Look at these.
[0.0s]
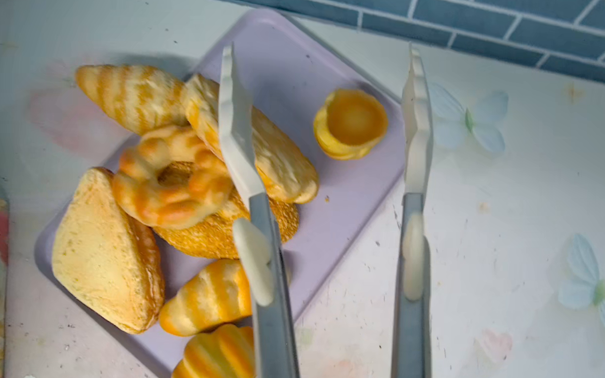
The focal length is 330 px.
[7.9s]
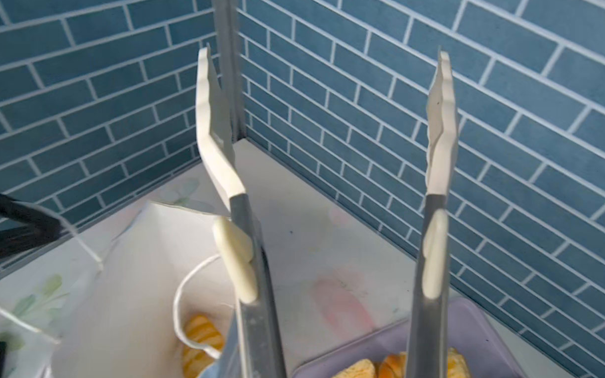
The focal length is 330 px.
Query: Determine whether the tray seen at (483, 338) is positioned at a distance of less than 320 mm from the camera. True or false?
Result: False
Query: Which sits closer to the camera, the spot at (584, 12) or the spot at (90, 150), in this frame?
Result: spot at (584, 12)
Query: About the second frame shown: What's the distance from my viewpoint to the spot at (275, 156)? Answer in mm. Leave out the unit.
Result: 831
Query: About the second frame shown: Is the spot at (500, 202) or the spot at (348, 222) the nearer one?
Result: spot at (500, 202)
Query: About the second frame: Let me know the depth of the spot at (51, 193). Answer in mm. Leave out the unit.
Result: 644
